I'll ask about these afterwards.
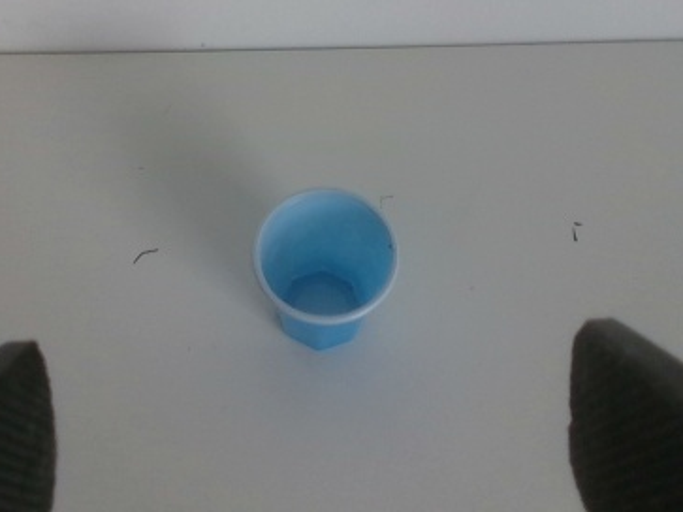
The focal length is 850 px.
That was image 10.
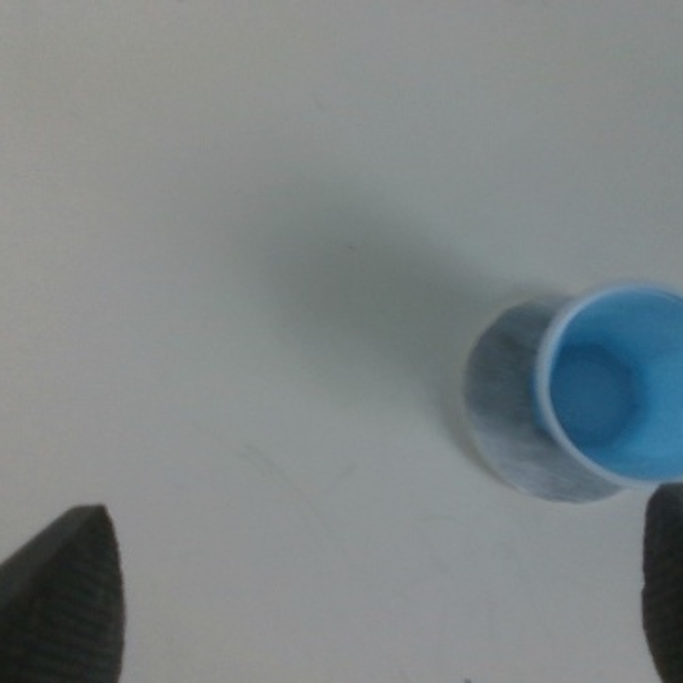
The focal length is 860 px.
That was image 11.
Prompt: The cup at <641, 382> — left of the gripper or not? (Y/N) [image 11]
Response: N

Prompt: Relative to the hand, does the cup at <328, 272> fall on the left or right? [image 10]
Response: Right

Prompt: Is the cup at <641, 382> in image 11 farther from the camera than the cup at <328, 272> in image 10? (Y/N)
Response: N

